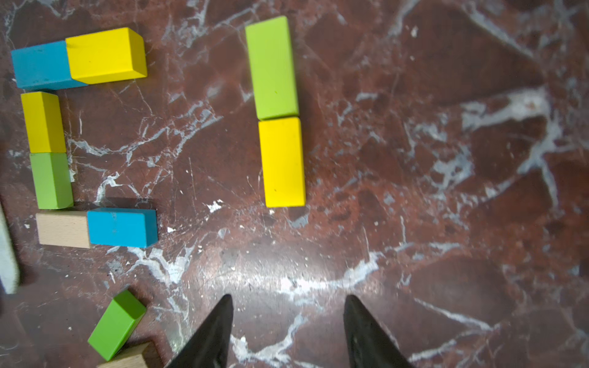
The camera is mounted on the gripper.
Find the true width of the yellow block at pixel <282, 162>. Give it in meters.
It's about 0.031 m across.
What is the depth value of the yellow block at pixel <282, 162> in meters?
0.153 m.
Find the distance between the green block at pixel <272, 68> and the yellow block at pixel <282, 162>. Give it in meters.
Just about 0.062 m.
